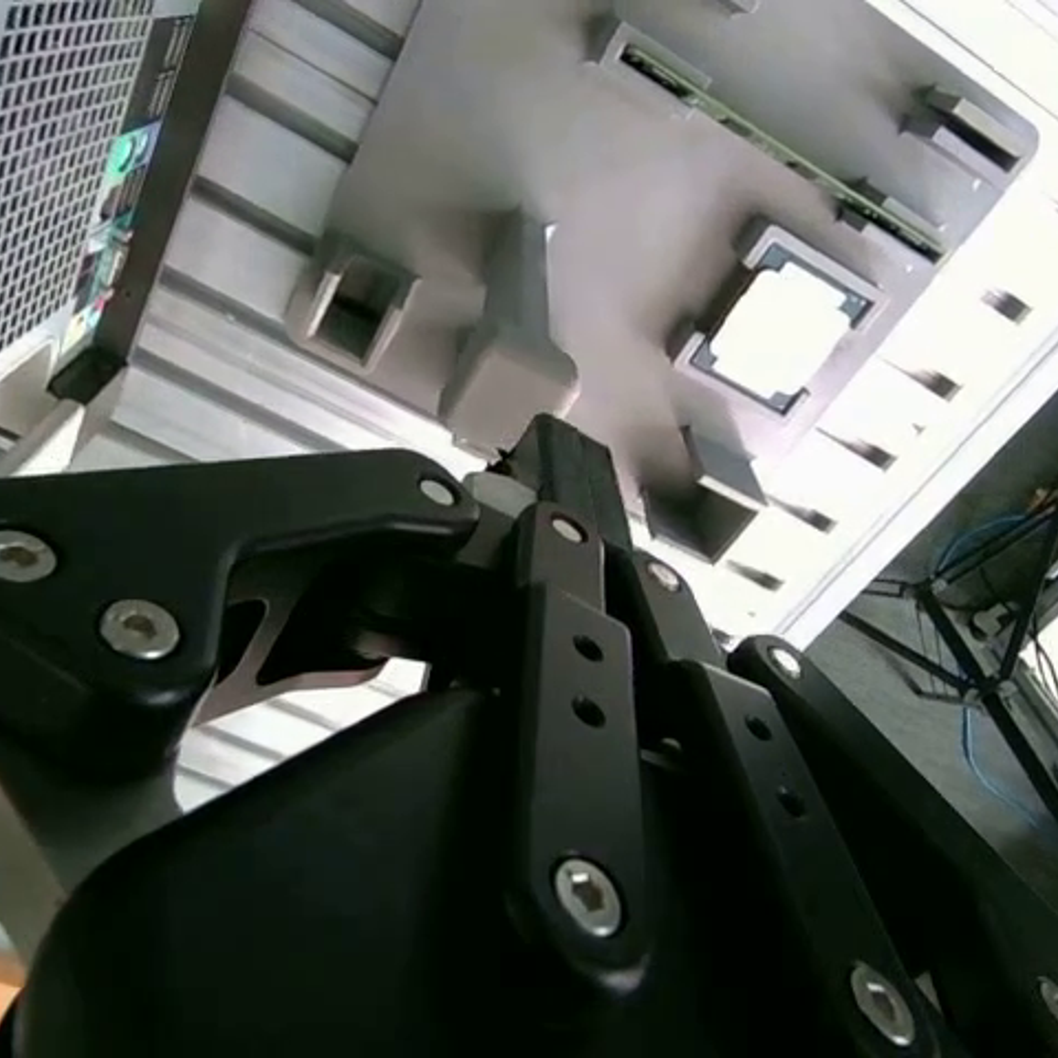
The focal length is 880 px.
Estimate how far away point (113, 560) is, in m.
0.078
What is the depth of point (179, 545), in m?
0.083
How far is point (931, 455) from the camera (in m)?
0.389
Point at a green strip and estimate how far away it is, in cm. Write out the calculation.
Pixel: (673, 82)
Edges: (624, 50), (942, 255)
Size in the image = sqrt((942 - 624)**2 + (255 - 50)**2) = 378 px
Real size ~ 13.5 cm
Depth = focal length * real size / size in the image = 880 * 13.5 / 378 = 31.4 cm
